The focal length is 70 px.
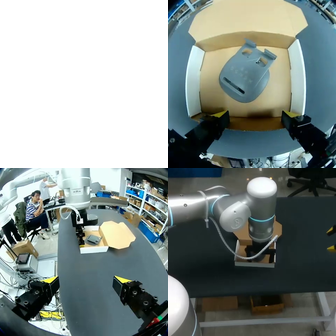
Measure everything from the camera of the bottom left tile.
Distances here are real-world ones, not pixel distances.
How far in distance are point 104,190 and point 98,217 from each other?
3068mm

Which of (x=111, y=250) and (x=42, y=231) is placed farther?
(x=42, y=231)

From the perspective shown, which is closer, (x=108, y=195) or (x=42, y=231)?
(x=42, y=231)

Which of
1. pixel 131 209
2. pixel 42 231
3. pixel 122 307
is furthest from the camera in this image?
pixel 131 209

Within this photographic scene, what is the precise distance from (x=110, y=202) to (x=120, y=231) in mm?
1983

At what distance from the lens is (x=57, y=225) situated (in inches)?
65.80

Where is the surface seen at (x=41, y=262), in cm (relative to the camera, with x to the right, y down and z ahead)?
(-73.2, 17.7, 112.1)

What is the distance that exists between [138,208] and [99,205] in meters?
1.734

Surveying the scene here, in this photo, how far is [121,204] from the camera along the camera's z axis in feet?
6.033

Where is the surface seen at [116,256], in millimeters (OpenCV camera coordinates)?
(170, 25, 363)

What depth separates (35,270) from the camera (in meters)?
0.973

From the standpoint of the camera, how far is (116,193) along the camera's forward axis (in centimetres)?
237.3

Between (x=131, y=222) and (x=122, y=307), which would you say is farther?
(x=131, y=222)

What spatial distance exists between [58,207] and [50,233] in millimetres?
784

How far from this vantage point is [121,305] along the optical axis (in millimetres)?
209

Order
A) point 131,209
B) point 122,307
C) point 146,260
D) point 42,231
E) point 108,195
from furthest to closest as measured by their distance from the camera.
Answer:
point 131,209 → point 108,195 → point 42,231 → point 146,260 → point 122,307

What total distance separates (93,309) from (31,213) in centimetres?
173.6

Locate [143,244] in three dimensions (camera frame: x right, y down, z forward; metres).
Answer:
(0.440, -0.057, 0.421)

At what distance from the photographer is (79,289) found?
0.267 meters

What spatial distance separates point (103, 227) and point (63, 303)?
46.4cm

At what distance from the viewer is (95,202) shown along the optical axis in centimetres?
170.4

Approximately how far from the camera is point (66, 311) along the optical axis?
20.5 cm

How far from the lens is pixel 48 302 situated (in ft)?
0.212
